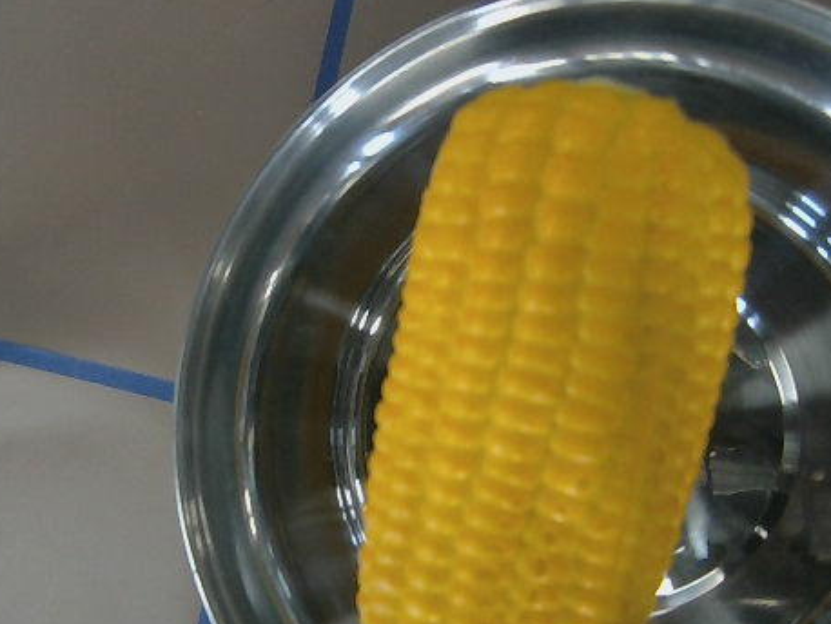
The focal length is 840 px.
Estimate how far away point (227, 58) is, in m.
0.413
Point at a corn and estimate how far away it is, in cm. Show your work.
Pixel: (583, 242)
Opposite edges: (376, 424), (690, 491)
Size in the image = √((690 − 376)² + (491 − 424)²) = 321 px
Physical size ≈ 4.8 cm
Depth = focal length × physical size / size in the image = 840 × 4.8 / 321 = 12.6 cm
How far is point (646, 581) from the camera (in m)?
0.125
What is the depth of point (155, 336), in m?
0.416
